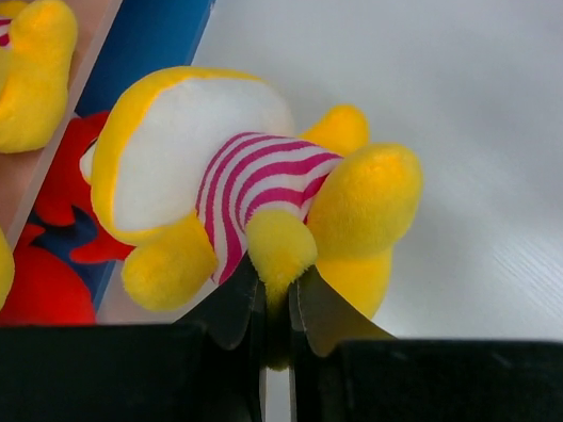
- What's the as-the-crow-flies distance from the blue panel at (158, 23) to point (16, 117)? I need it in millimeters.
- Just about 262 millimeters.
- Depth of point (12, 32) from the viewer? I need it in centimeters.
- It's roughly 23.4 centimeters from the lens.
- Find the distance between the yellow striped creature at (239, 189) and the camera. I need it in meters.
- It's 0.149 meters away.
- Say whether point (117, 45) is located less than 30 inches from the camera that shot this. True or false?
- True.
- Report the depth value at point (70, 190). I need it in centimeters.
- Roughly 35.5 centimeters from the viewpoint.
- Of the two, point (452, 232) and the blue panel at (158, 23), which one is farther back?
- It would be the blue panel at (158, 23).
